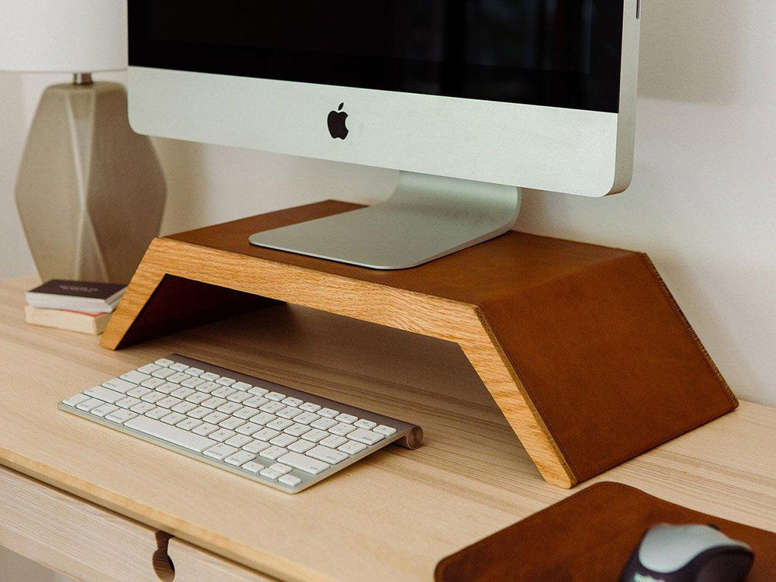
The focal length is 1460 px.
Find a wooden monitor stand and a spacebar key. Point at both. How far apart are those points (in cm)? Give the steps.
Wooden monitor stand: pixel (478, 299), depth ≈ 121.8 cm
Spacebar key: pixel (170, 434), depth ≈ 123.4 cm
Difference in the image plane ≈ 28.3 cm
Depth difference = 123.4 − 121.8 = 1.6 cm
Total distance = √(difference in the image plane² + depth difference²) = √(28.3² + 1.6²) = 28.3 cm
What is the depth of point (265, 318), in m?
1.584
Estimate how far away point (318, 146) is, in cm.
140.9
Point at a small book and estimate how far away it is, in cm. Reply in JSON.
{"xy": [76, 296], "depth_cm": 153.9}
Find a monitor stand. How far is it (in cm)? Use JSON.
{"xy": [403, 225], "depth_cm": 140.9}
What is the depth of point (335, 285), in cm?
128.3
